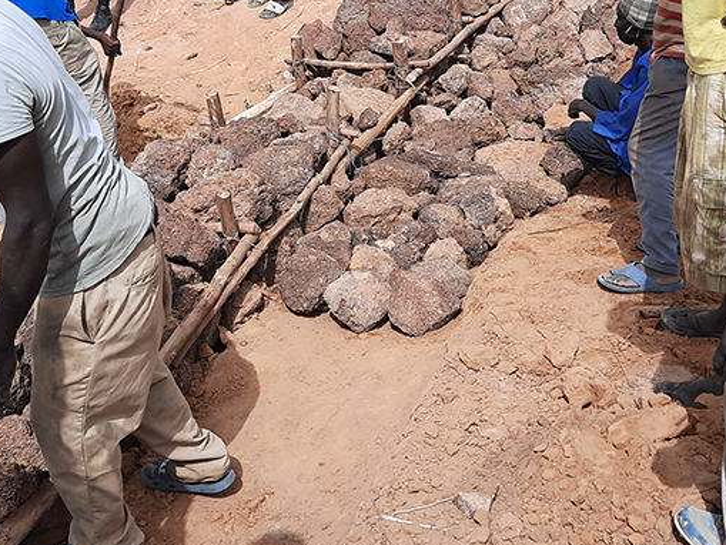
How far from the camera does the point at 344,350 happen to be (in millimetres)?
4058

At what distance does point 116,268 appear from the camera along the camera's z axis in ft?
7.89

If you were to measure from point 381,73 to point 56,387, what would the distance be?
3.94 metres

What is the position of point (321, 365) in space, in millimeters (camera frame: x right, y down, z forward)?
(-189, 421, 3983)

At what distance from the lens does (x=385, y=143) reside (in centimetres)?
535

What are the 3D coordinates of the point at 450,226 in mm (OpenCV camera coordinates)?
(457, -248, 4456)

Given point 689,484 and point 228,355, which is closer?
point 689,484

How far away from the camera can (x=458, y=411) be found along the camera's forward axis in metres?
3.26

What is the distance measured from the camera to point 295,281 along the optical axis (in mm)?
4233

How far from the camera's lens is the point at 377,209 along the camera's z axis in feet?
15.2

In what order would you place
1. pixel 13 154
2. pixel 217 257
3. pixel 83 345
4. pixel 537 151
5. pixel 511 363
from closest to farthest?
pixel 13 154
pixel 83 345
pixel 511 363
pixel 217 257
pixel 537 151

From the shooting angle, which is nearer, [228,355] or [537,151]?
[228,355]

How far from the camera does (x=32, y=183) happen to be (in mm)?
2067

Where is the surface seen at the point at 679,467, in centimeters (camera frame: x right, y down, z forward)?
(99, 60, 273)

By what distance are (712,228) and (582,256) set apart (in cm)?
161

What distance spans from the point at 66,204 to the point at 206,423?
163 centimetres

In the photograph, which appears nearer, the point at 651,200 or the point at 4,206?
the point at 4,206

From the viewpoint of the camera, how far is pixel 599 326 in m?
3.53

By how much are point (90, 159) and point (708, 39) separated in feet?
6.01

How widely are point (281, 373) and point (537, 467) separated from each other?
1456 millimetres

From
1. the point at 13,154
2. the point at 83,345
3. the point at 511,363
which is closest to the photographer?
the point at 13,154

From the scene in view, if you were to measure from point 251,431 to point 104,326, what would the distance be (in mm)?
1342

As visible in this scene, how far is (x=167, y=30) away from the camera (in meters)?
7.88
